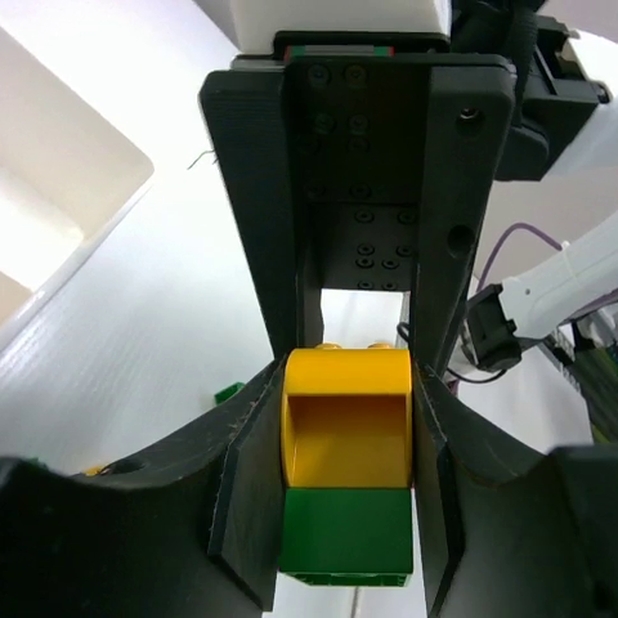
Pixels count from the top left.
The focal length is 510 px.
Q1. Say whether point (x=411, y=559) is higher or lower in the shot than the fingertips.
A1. lower

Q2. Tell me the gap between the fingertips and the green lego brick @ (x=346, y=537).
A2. 2 inches

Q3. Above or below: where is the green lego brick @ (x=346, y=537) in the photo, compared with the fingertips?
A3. below

